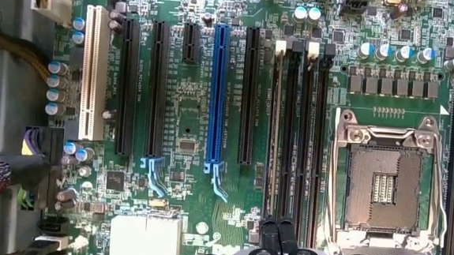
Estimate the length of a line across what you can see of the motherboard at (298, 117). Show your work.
Real size ≈ 27.4 cm
Endpoints: (51, 122), (451, 115)
Apparent size = √((451 − 51)² + (122 − 115)²) = 400 px
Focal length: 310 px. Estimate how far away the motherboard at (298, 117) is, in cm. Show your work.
Depth = focal length × real size / apparent size = 310 × 27.4 / 400 = 21.2 cm
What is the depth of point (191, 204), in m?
0.213
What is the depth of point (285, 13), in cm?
21.1
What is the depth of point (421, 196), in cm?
21.2
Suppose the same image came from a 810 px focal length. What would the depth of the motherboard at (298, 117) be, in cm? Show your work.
Depth = focal length × real size / apparent size = 810 × 27.4 / 400 = 55.5 cm
